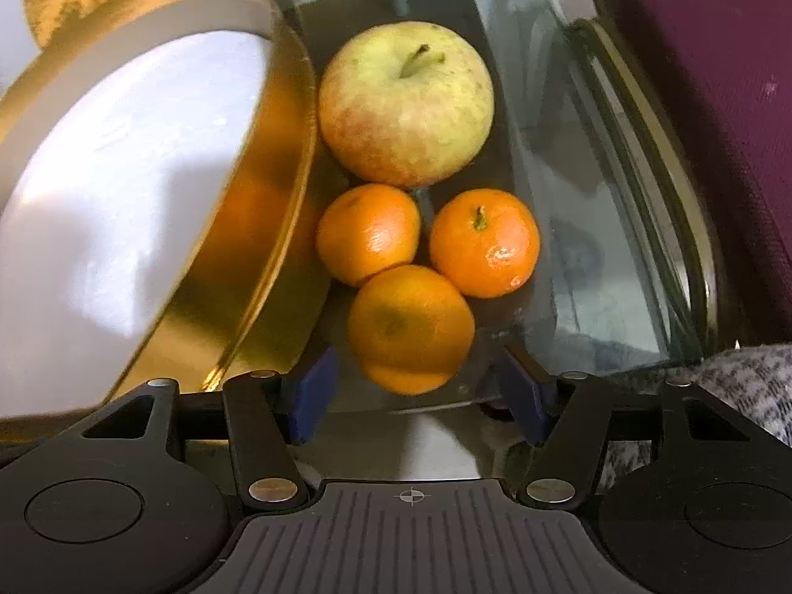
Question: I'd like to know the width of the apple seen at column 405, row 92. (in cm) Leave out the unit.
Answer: 7.5

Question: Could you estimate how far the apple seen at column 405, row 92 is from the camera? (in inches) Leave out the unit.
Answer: 7.0

